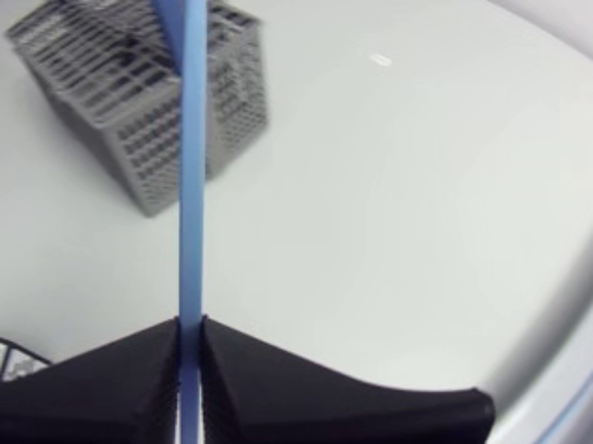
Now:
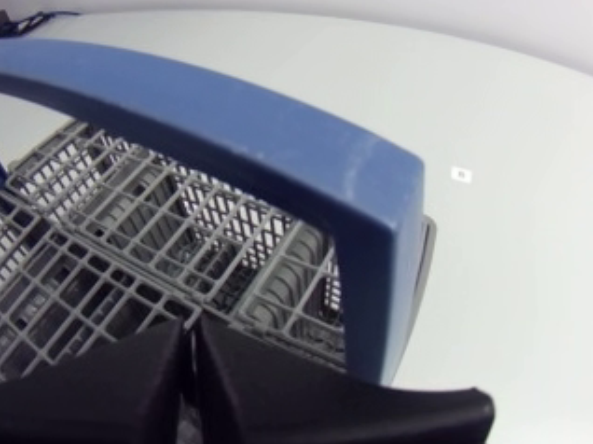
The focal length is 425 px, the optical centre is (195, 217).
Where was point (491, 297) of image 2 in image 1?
[357, 131]
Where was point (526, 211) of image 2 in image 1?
[419, 95]
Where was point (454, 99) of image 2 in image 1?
[407, 19]
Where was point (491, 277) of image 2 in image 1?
[363, 120]
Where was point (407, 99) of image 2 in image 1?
[368, 11]
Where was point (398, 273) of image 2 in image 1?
out of view
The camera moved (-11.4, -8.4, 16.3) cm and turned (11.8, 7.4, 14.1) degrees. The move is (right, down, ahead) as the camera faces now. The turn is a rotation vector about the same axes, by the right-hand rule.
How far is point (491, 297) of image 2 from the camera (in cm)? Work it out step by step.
Same point in image 1: (357, 131)
Lens distortion: too large to triangulate
Depth by eye: about 23.3 cm
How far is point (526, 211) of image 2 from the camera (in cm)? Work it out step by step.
Same point in image 1: (419, 95)
Lens distortion: too large to triangulate
Depth by eye: about 26.3 cm
